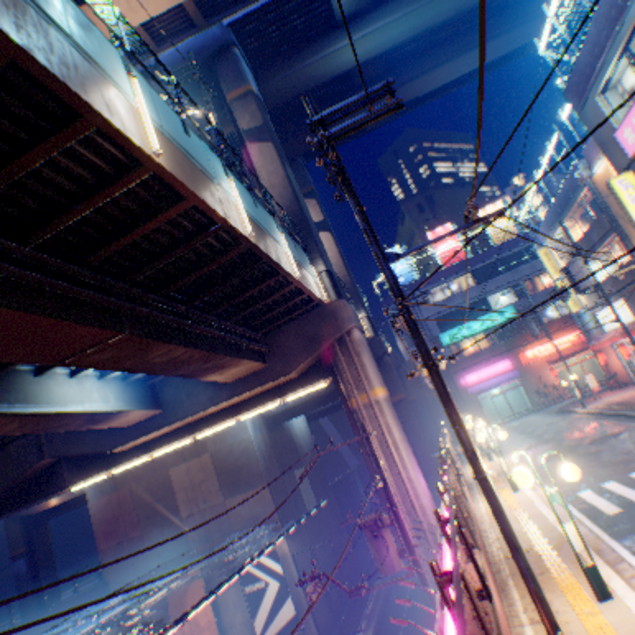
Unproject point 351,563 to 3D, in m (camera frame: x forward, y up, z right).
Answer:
(43.79, -19.16, 2.51)

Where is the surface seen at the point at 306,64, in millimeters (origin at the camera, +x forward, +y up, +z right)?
(30410, 15282, -689)

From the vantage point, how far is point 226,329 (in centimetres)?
2027

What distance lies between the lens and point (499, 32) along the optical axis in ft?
115

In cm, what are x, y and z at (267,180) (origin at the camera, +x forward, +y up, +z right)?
(2569, 694, -256)

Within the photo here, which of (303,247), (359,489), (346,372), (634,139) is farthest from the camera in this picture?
(359,489)

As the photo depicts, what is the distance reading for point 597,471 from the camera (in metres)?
18.2

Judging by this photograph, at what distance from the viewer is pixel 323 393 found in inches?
1488

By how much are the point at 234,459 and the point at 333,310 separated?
15.3 metres

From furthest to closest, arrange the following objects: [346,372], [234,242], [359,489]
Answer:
[359,489] → [346,372] → [234,242]

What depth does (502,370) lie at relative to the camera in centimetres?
5273

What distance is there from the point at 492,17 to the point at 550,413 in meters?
29.7

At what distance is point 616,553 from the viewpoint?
1101 centimetres

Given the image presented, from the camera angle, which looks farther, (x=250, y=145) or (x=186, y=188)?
(x=250, y=145)

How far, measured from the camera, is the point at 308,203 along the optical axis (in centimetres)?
4007

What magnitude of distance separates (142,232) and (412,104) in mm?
36884

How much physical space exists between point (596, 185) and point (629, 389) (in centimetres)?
1519

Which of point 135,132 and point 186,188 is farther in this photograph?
point 186,188

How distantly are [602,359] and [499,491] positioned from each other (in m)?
24.2

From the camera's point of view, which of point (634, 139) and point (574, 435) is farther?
point (574, 435)

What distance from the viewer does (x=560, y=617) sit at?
883 centimetres

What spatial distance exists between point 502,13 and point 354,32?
12.4 meters

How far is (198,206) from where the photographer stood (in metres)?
11.4
